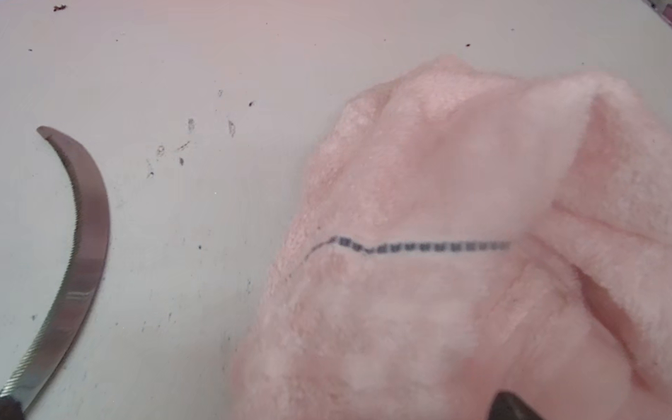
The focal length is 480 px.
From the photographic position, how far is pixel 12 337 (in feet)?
0.599

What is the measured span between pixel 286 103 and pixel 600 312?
0.580ft

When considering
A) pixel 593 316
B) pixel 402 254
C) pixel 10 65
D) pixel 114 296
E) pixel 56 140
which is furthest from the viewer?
pixel 10 65

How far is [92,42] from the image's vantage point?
30.6 centimetres

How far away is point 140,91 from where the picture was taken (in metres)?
0.277

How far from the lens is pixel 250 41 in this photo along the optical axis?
12.34 inches

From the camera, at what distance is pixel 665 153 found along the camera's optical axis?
14.9 cm

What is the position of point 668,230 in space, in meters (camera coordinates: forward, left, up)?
(0.157, -0.094, -0.004)

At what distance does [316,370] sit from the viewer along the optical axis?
0.131 meters

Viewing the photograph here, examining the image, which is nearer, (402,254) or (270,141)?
(402,254)

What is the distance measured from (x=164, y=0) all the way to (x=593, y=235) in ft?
1.048

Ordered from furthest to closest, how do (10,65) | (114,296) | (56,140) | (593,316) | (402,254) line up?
1. (10,65)
2. (56,140)
3. (114,296)
4. (593,316)
5. (402,254)

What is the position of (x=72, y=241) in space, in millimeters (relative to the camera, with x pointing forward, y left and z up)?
(211, 125, -14)

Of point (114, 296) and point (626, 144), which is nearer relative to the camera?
point (626, 144)

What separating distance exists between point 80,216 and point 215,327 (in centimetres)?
9.0

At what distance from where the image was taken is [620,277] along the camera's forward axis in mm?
166

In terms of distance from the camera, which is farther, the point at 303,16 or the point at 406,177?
the point at 303,16

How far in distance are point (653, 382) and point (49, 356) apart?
0.687 feet

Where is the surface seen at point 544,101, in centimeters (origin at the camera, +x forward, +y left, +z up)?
(14.3, -5.7, 3.0)

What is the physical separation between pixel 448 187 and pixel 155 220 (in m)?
0.145

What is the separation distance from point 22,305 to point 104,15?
0.739ft

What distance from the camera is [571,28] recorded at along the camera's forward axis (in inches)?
13.00

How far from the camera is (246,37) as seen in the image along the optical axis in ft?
1.037
